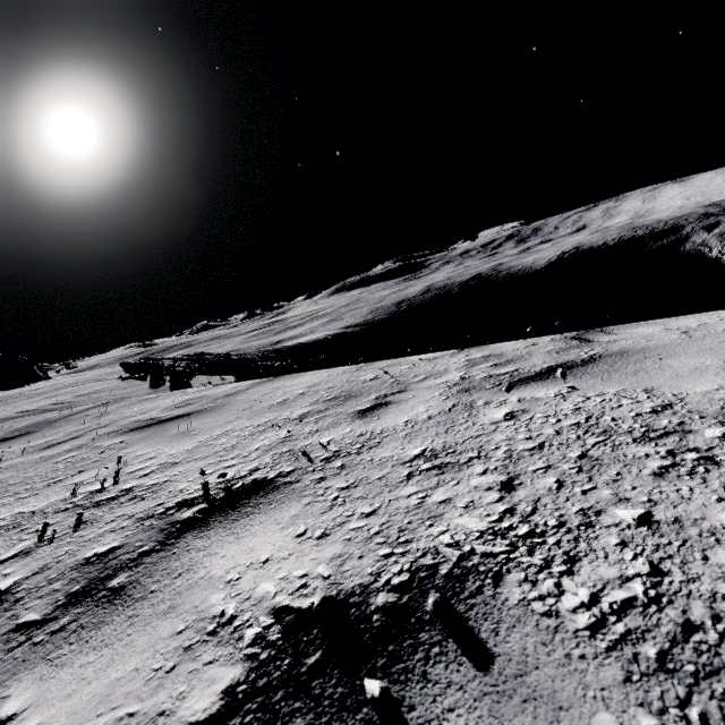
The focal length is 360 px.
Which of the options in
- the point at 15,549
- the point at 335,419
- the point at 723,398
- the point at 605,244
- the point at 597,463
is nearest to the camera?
the point at 597,463

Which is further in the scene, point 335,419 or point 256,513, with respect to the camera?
point 335,419

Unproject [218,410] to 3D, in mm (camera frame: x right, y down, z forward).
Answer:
(-1661, 554, 4168)

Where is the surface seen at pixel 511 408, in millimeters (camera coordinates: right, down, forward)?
(836, 257, 2033)

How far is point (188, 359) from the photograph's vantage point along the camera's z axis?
29469 millimetres

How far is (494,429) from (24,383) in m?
70.8

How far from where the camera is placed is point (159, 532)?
1521 mm

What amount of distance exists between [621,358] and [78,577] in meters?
3.20

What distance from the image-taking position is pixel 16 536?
6.16 ft

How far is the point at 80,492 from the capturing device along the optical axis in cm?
241

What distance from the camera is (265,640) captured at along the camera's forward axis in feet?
2.84

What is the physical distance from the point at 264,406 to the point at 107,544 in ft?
7.74

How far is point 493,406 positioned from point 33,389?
34.1 metres

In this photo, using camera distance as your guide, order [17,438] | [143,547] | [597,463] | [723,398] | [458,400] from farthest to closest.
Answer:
[17,438]
[458,400]
[723,398]
[143,547]
[597,463]

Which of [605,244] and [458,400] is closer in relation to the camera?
[458,400]

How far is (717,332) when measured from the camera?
2646 mm

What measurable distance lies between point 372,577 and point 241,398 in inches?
155

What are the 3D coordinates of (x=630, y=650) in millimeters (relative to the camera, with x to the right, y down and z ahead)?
(475, 511, 642)

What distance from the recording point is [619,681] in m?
0.60

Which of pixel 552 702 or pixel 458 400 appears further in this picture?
pixel 458 400

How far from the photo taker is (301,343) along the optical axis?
62.2 metres

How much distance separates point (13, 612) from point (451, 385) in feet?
8.68

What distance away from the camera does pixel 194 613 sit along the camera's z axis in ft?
3.32
